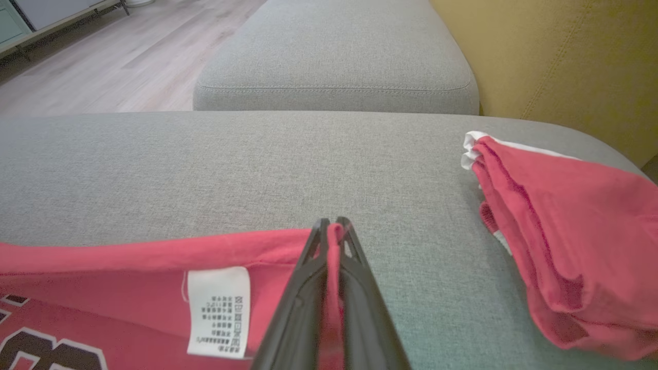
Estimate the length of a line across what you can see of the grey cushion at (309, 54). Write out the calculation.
Actual size: about 49.3 cm
Edges: (216, 53), (464, 57)
Size in pixels = sqrt((464 - 216)^2 + (57 - 53)^2) = 248 px
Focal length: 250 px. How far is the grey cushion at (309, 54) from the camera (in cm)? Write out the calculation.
Depth = focal length * actual size / size in pixels = 250 * 49.3 / 248 = 49.7 cm
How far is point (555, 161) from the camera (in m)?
0.188
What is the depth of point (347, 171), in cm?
23.1
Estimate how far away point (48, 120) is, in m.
0.334
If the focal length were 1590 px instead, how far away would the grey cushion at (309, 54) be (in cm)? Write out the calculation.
Depth = focal length * actual size / size in pixels = 1590 * 49.3 / 248 = 316.1 cm
